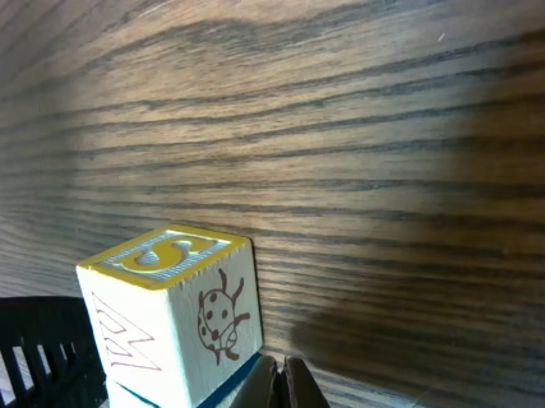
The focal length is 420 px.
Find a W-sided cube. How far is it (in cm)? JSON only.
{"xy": [167, 284], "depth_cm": 8.1}
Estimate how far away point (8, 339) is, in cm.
9.5
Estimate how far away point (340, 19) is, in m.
0.071
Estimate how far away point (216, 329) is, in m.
0.092
